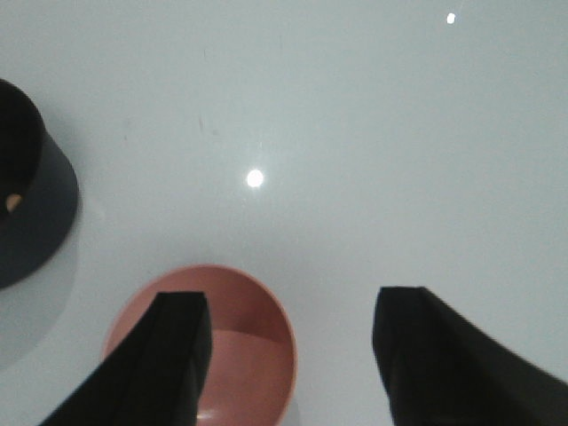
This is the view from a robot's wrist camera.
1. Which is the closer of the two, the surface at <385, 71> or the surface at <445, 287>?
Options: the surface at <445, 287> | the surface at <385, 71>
the surface at <445, 287>
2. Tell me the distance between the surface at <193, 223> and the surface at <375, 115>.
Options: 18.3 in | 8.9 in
8.9 in
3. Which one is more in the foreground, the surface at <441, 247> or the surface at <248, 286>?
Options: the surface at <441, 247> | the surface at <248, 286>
the surface at <248, 286>
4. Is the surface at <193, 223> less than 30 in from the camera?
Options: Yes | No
Yes
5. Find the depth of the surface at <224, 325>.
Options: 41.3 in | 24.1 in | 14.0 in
14.0 in
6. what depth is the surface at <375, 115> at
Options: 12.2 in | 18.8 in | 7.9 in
18.8 in
